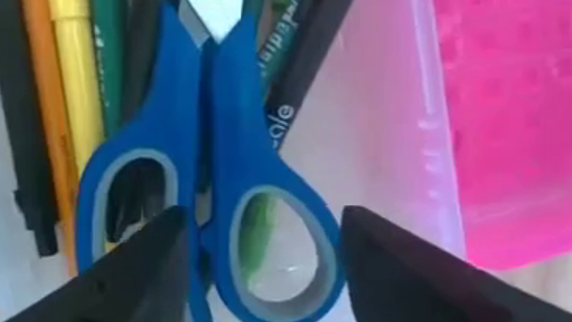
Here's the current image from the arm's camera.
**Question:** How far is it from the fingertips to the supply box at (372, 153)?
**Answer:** 3.2 in

